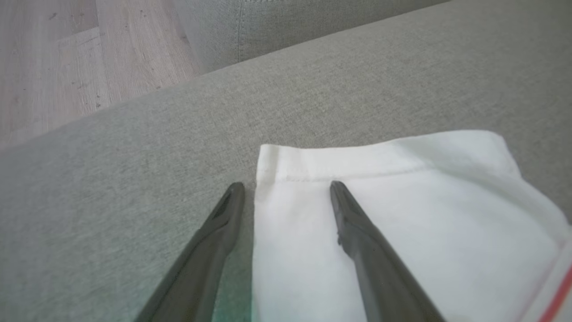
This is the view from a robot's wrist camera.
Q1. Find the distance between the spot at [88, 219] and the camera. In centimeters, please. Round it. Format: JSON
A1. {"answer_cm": 10}

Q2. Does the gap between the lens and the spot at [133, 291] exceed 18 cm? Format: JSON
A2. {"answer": false}

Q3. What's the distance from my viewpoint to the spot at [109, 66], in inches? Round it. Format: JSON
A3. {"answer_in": 24}

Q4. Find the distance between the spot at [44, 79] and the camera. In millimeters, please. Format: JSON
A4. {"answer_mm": 593}

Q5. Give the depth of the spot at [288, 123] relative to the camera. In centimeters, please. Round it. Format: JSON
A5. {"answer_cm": 12}

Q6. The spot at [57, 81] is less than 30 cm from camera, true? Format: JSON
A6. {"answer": false}

